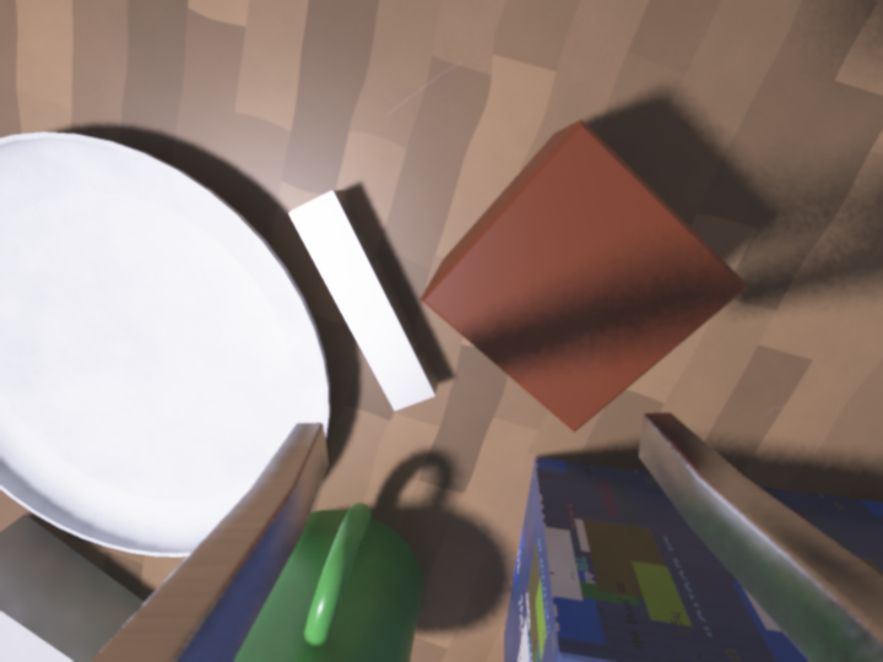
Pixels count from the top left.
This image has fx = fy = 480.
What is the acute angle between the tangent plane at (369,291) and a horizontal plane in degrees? 0
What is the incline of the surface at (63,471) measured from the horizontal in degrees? 18
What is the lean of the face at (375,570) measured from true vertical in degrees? 0
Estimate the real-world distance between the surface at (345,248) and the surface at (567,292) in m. 0.092
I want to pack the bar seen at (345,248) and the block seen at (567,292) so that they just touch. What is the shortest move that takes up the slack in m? 0.025
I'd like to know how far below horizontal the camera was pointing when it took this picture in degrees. 69
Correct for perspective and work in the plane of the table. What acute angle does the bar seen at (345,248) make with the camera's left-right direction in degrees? 65
